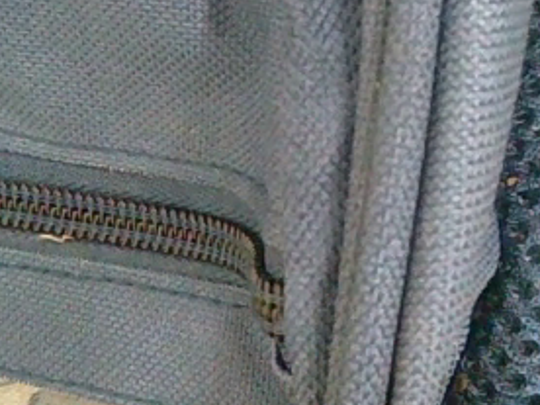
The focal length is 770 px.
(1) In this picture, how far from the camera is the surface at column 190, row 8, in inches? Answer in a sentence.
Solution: The surface at column 190, row 8 lies at roughly 4.7 in from the camera.
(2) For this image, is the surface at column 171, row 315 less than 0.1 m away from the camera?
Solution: No
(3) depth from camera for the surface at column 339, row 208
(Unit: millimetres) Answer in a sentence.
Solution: The surface at column 339, row 208 appears at a camera distance of 81 mm.
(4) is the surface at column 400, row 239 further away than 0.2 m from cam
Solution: No
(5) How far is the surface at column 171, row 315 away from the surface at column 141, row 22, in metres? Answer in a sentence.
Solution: The distance separating the surface at column 171, row 315 and the surface at column 141, row 22 is roughly 0.051 m.
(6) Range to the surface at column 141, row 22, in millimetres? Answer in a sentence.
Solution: The surface at column 141, row 22 appears at a camera distance of 122 mm.
